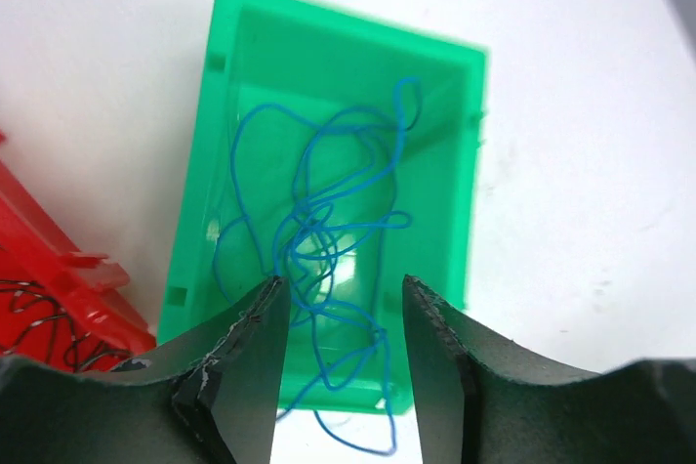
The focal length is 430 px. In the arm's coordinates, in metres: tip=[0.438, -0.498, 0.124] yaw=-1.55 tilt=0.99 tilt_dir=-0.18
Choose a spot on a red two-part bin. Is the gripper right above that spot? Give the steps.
Red two-part bin: at (26, 300)
Where the gripper would land: (301, 279)
Error right in the picture ≈ -0.132 m
Error up in the picture ≈ -0.009 m
Picture right, in the arm's axes = (cos(yaw), sin(yaw)) = (cos(-1.55), sin(-1.55)) = (0.021, -1.000)
Picture up, in the arm's axes = (-sin(yaw), cos(yaw)) = (1.000, 0.021)
Move = error right × picture right + error up × picture up = -0.132 × (0.021, -1.000) + (-0.009) × (1.000, 0.021) = (-0.012, 0.132) m
Target = tip + move = (0.438, -0.498) + (-0.012, 0.132) = (0.426, -0.366) m
Distance to move = √((-0.012)² + 0.132²) = 0.133 m
Lined up (within 0.02 m)? 0.133 ≥ 0.02, so no
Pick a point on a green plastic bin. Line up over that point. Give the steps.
Green plastic bin: at (300, 56)
Where the gripper would land: (301, 279)
Error right in the picture ≈ -0.011 m
Error up in the picture ≈ 0.102 m
Picture right, in the arm's axes = (cos(yaw), sin(yaw)) = (cos(-1.55), sin(-1.55)) = (0.021, -1.000)
Picture up, in the arm's axes = (-sin(yaw), cos(yaw)) = (1.000, 0.021)
Move = error right × picture right + error up × picture up = -0.011 × (0.021, -1.000) + 0.102 × (1.000, 0.021) = (0.102, 0.013) m
Target = tip + move = (0.438, -0.498) + (0.102, 0.013) = (0.540, -0.485) m
Distance to move = √(0.102² + 0.013²) = 0.103 m
Lined up before the move (within 0.02 m)? 0.103 ≥ 0.02, so no
